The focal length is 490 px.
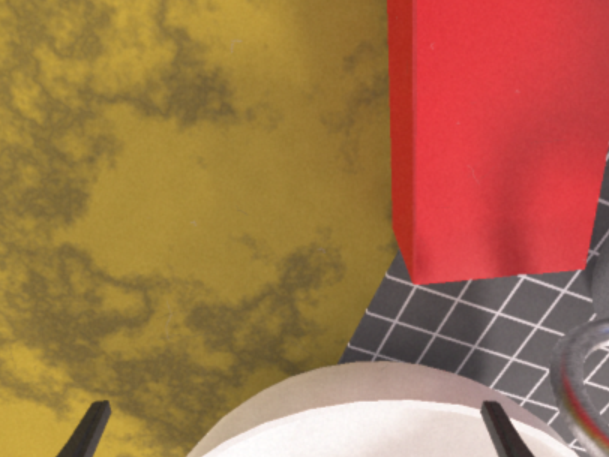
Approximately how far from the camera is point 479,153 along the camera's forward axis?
129mm

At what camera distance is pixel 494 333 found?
20.4 cm

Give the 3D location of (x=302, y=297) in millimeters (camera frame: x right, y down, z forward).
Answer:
(-1, 28, 199)

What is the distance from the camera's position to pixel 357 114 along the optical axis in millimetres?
167

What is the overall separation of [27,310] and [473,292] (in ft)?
0.599

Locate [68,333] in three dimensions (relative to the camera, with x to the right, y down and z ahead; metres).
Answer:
(-0.101, 0.045, 0.206)

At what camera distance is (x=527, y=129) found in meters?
0.126

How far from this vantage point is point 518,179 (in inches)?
5.19

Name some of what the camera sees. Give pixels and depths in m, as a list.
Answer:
- block [503,111]: 0.124 m

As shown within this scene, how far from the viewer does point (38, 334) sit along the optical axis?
20.7 cm

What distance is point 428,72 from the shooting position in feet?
0.393

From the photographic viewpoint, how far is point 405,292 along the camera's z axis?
195 mm

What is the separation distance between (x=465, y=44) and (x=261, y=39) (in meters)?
0.066

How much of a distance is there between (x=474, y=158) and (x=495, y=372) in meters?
0.124
